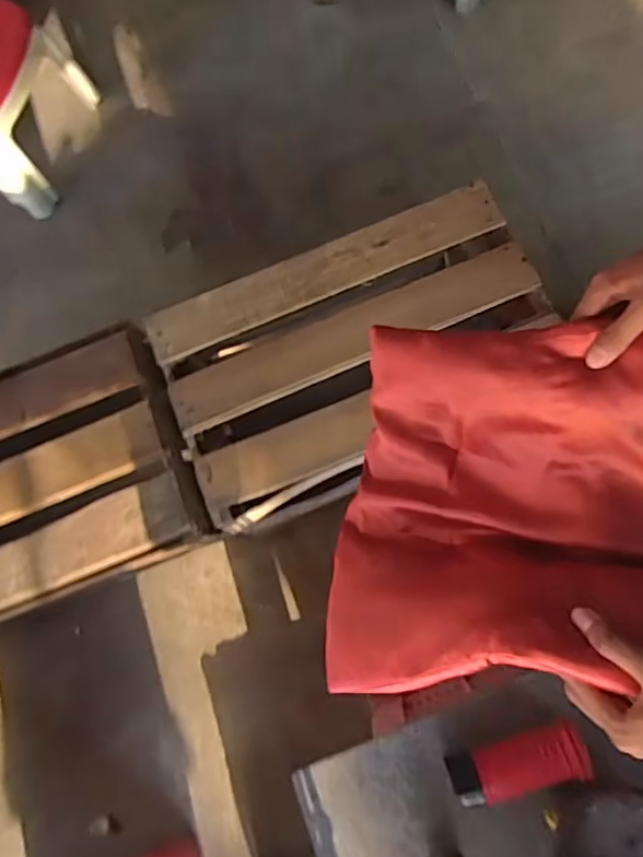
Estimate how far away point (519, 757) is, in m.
0.720
